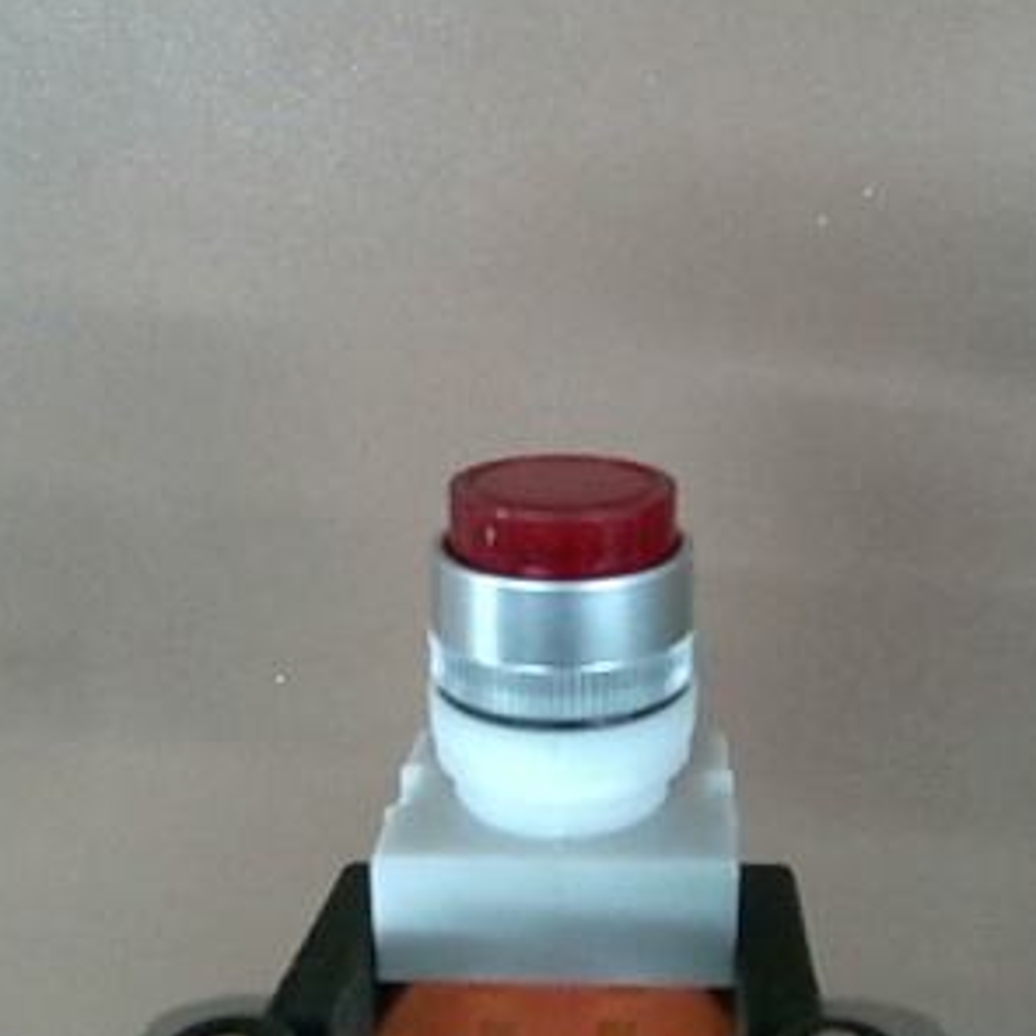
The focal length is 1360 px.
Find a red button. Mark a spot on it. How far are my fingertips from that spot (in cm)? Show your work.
Where the fingertips would meet: pixel (562, 989), depth ≈ 16.4 cm
Red button: pixel (533, 516), depth ≈ 13.1 cm
Ahead = object depth - fingertip depth = 13.1 - 16.4 = -3.3 cm
Right of the fingertips ≈ -0.1 cm
Down from the fingertips ≈ -5.8 cm
Distance = √(ahead² + right² + down²) = √((-3.3)² + (-0.1)² + (-5.8)²) = 6.7 cm
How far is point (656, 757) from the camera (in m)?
0.138
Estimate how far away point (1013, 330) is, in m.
0.255
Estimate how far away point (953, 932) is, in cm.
28.6
